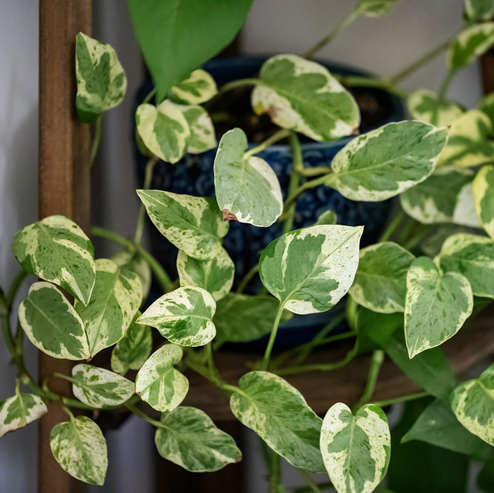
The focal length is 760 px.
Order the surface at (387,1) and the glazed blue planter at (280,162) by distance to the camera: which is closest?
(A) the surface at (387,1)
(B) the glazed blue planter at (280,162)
(B)
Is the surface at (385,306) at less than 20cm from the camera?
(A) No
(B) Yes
(A)
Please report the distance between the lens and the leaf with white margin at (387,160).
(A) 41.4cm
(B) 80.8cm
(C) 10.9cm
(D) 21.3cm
(A)
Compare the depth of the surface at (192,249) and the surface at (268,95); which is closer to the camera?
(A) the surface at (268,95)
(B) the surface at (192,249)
(B)
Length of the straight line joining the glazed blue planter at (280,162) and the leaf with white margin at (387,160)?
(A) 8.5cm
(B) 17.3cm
(A)
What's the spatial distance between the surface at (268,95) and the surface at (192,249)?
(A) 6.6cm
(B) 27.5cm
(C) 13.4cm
(C)
